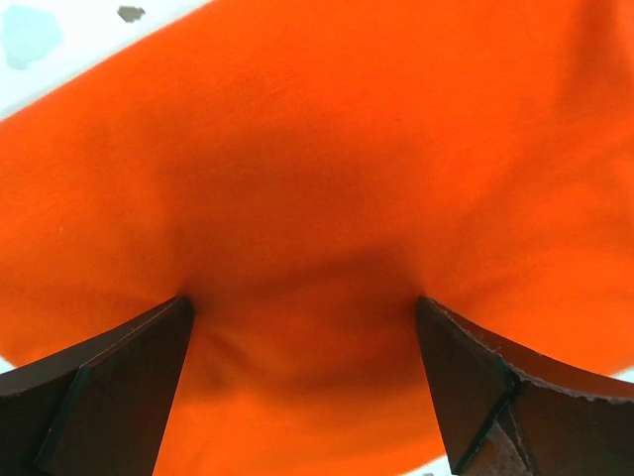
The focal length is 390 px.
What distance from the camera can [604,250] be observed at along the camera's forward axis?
0.508 feet

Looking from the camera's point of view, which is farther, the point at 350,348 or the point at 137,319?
the point at 350,348

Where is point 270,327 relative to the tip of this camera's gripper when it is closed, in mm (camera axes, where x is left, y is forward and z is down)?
(13, 7, 10)

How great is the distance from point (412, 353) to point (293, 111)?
0.356ft

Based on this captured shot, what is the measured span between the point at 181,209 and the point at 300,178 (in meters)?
0.04

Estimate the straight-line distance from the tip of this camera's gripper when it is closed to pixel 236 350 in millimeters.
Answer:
35

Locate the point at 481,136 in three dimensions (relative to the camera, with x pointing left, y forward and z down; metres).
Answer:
(-0.057, 0.137, -0.037)

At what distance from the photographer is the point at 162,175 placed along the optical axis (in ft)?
0.44

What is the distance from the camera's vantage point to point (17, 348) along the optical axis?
14.8 cm

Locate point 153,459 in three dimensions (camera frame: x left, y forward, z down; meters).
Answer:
(0.051, 0.114, 0.065)

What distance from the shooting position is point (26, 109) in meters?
0.12

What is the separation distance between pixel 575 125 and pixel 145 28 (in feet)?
0.50

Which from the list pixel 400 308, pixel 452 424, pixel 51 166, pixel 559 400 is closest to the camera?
pixel 559 400

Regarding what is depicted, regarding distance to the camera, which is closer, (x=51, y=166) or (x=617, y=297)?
(x=51, y=166)

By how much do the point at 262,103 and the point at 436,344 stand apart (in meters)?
0.10

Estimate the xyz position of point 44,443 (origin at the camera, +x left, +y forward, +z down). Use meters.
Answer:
(0.050, 0.069, 0.037)

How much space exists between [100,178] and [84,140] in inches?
0.51

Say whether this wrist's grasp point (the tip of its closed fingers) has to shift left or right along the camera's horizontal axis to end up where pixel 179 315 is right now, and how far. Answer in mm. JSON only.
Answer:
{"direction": "left", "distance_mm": 42}

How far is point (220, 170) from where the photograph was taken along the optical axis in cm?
13.4

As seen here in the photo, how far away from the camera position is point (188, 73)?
0.12m

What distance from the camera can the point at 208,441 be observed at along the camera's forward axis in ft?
0.57

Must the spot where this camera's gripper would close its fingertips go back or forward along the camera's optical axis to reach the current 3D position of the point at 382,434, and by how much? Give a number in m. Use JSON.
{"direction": "forward", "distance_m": 0.030}

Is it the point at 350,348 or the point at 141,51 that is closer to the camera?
the point at 141,51

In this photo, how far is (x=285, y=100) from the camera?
0.13m

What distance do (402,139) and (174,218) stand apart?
0.09 meters

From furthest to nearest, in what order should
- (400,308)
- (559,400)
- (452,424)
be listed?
(400,308) → (452,424) → (559,400)

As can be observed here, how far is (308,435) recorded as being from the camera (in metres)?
0.17
